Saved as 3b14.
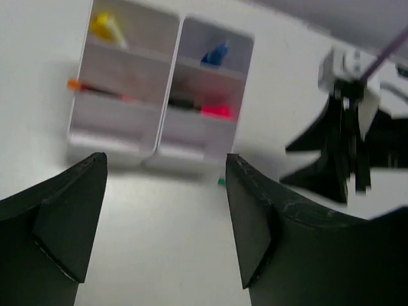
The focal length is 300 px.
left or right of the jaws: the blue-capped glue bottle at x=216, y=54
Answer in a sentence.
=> To center on the blue-capped glue bottle at x=216, y=54, the arm must translate right.
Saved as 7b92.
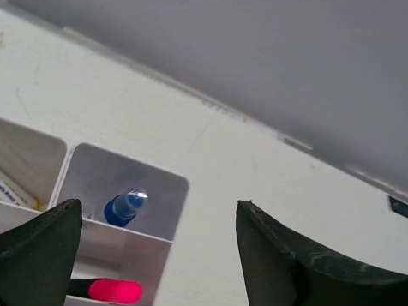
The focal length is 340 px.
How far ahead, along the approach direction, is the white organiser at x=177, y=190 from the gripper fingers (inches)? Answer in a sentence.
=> The gripper's remaining advance to be level with the white organiser at x=177, y=190 is 3.0 in.
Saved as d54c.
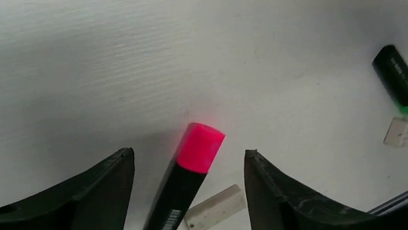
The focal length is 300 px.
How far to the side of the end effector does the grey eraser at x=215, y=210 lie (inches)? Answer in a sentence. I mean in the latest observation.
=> In the left-right direction, the grey eraser at x=215, y=210 is displaced from the claw by 0.7 in right.
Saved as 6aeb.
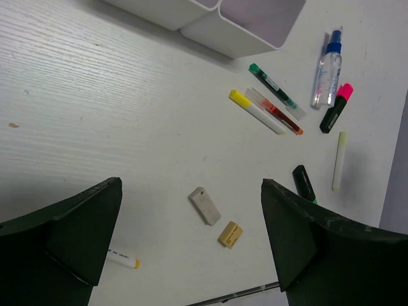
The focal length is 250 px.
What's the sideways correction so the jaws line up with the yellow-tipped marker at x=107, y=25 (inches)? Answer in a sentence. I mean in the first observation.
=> The arm's lateral step to align the jaws with the yellow-tipped marker at x=107, y=25 is 2.8 in left.
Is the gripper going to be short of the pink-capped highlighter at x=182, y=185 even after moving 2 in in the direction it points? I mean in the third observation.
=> No
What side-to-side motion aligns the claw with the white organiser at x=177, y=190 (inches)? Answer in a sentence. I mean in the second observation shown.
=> The sideways correction needed to align the end effector with the white organiser at x=177, y=190 is 0.5 in right.
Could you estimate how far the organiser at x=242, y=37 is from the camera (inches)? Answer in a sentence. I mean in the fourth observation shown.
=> From the lens, the organiser at x=242, y=37 is about 10.1 in away.
